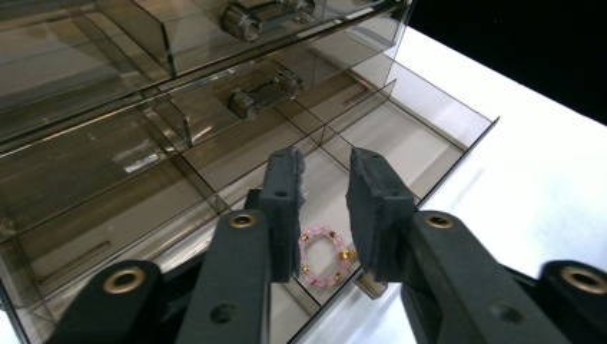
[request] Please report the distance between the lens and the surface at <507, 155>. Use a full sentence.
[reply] Looking through the camera, the surface at <507, 155> is about 20.6 centimeters away.
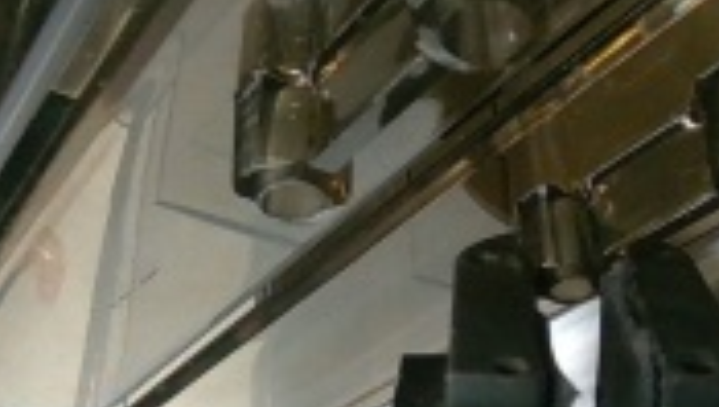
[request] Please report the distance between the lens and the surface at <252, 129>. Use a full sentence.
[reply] Looking through the camera, the surface at <252, 129> is about 7.0 centimeters away.
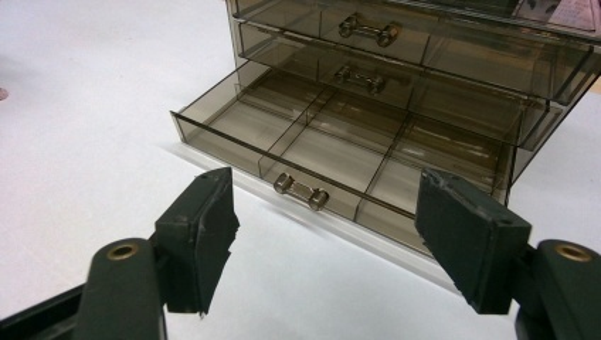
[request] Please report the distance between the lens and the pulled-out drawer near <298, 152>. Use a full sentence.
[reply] Looking through the camera, the pulled-out drawer near <298, 152> is about 23.7 centimeters away.
